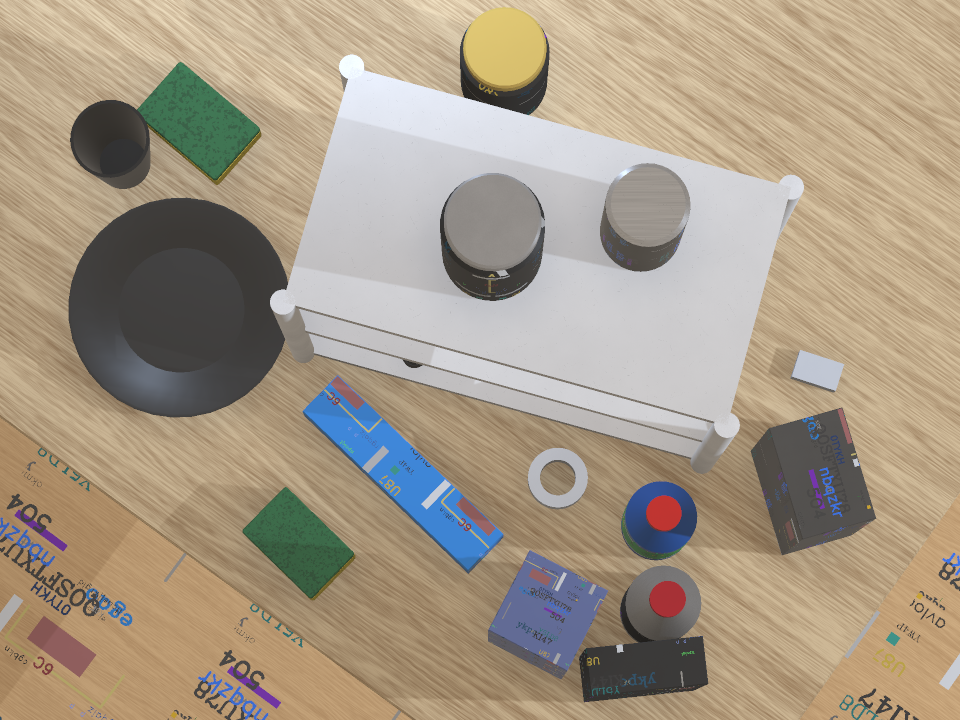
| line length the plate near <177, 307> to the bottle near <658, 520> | 0.5 m |
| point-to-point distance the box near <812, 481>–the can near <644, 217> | 0.3 m |
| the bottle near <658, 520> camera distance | 2.6 m |
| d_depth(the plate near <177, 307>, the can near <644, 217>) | 0.4 m |
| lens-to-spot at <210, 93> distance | 2.7 m |
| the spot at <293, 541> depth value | 2.6 m |
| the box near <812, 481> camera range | 2.5 m |
